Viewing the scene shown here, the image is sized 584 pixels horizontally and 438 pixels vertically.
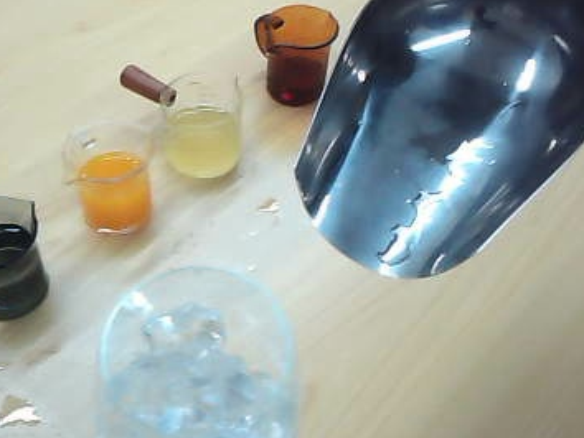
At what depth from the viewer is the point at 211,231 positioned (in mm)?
533

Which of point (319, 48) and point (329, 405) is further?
point (319, 48)

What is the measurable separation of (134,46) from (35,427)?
35.9 cm

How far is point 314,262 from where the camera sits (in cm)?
52.2

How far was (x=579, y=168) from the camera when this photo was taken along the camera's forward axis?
59.9 centimetres

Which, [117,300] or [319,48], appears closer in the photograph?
[117,300]

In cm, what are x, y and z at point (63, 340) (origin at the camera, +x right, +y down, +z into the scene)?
(-14.5, 7.7, 46.8)

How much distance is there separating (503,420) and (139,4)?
0.488 metres

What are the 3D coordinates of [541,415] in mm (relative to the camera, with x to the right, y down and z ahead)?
(148, 117, 464)

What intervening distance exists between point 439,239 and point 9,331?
28.9cm

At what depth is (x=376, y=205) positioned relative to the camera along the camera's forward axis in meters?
0.337

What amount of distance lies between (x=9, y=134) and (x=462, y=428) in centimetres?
39.8

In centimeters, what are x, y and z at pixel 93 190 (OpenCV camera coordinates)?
(-13.3, -1.9, 49.3)

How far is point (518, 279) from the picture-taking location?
527 mm

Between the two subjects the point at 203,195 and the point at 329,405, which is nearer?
the point at 329,405

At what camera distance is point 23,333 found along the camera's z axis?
468 mm

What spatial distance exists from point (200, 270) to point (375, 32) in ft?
0.687

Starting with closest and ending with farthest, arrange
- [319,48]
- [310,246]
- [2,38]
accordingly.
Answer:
[310,246] → [319,48] → [2,38]

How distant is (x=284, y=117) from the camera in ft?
2.016

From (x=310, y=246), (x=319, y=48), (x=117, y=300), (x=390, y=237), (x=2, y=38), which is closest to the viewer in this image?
(x=390, y=237)

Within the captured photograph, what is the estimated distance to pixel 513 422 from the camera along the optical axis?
46.0 centimetres

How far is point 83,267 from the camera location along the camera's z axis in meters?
0.505

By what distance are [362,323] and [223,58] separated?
0.288 metres
